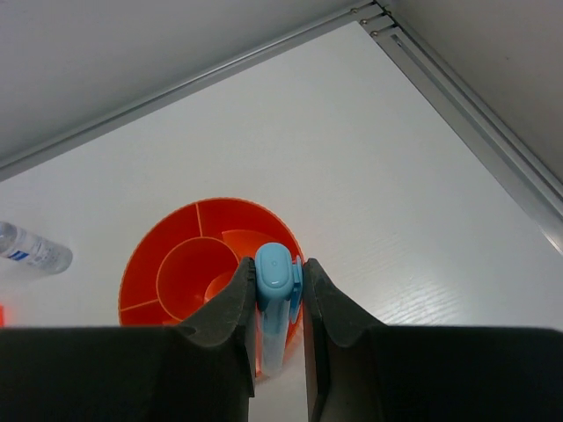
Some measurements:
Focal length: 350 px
[INFO] range to the spot at pixel [513, 204] (cm): 35
[INFO] farther from lens, the spot at pixel [539, 164] or the spot at pixel [304, 404]: spot at pixel [539, 164]
[INFO] the spot at pixel [392, 255] depth value (cm): 35
[INFO] estimated depth of the spot at pixel [91, 242] (cm): 40
[INFO] the spot at pixel [520, 269]-the spot at pixel [262, 90] closer to camera: spot at pixel [520, 269]
[INFO] distance from the spot at pixel [304, 404] to the spot at pixel [262, 90] (cm): 37
